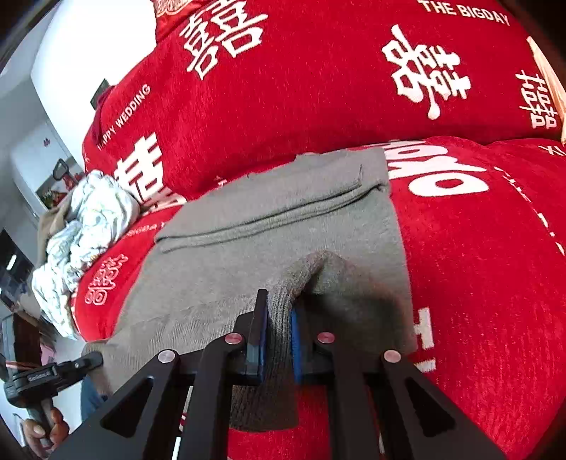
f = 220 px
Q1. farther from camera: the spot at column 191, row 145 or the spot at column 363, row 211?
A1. The spot at column 191, row 145

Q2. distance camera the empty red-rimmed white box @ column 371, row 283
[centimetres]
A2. I can't tell, because I don't see any empty red-rimmed white box.

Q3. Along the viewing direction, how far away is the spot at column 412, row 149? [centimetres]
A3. Approximately 32.0 centimeters

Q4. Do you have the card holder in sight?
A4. No

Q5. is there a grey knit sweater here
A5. Yes

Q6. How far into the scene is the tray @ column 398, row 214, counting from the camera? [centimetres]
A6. I don't see any tray in this image.

